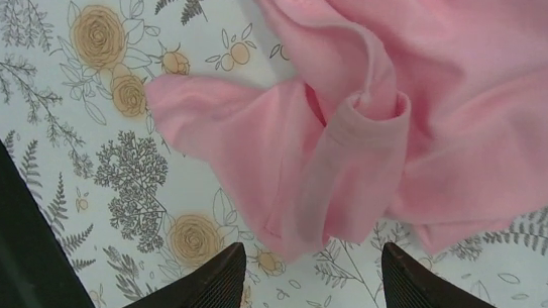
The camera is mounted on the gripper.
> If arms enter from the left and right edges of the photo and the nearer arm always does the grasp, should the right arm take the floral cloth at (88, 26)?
No
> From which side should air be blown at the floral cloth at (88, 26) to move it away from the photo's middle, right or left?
Right
